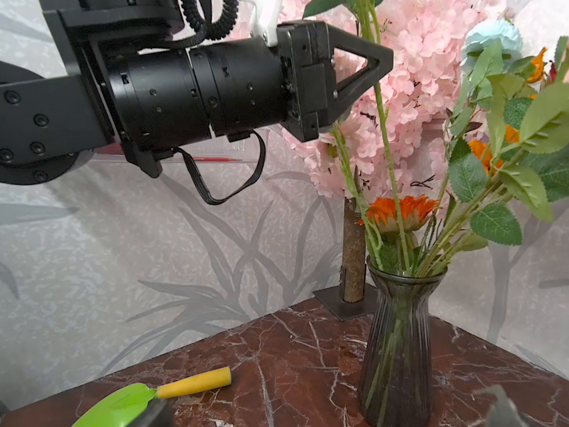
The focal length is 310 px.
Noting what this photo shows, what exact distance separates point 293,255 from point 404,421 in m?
0.46

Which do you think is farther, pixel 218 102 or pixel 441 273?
pixel 441 273

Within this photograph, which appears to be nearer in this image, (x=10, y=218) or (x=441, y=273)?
(x=441, y=273)

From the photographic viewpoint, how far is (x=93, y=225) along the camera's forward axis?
56.5 centimetres

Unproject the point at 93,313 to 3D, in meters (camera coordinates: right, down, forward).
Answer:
(-0.322, 0.164, 0.584)

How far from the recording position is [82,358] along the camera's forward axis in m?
0.58

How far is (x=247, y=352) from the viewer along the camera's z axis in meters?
0.57

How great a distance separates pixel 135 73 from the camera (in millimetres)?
211

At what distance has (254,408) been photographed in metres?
0.45

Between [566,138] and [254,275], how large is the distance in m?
0.64

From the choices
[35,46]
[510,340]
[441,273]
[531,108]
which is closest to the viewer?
[531,108]

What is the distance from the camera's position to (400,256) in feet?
1.22

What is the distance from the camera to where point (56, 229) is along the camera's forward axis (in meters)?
0.54

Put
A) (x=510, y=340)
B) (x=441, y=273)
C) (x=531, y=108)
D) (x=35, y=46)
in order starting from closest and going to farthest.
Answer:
(x=531, y=108)
(x=441, y=273)
(x=35, y=46)
(x=510, y=340)

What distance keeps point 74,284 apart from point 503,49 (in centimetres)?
71.2

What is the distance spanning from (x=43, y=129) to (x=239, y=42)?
0.404 ft

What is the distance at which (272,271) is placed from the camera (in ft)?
2.49

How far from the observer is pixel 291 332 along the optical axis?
616 mm

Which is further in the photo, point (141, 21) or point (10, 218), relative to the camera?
point (10, 218)

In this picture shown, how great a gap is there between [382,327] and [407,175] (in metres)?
0.34

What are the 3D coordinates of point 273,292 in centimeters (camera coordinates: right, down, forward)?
(-2.2, 18.2, 77.0)

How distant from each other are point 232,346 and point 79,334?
253 millimetres

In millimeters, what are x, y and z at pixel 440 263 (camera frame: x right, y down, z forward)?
(180, 54, 337)
